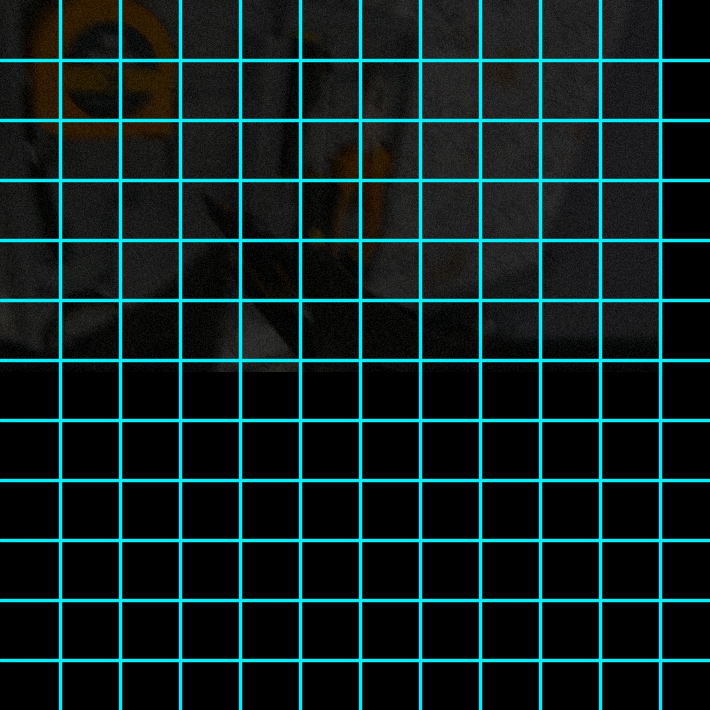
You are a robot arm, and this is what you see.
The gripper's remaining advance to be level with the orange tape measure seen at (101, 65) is 3 inches.
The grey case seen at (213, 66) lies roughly 5 inches from the fingertips.
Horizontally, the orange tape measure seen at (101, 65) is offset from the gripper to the left.
